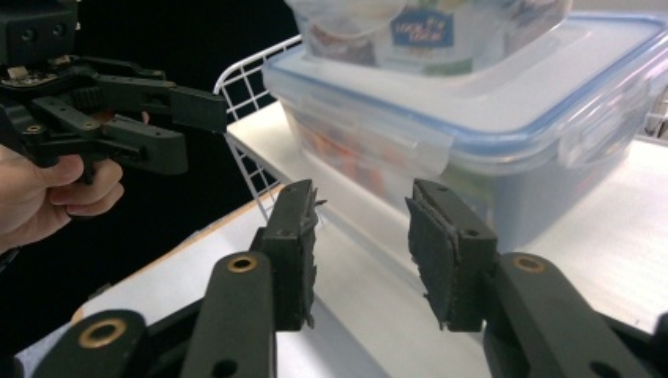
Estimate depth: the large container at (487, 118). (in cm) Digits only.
11.6
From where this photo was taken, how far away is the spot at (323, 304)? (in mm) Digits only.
376
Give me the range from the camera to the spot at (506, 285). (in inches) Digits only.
2.5
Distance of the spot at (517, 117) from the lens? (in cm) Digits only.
11.4
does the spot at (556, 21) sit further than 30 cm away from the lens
Nope
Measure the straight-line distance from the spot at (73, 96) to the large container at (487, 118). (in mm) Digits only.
239
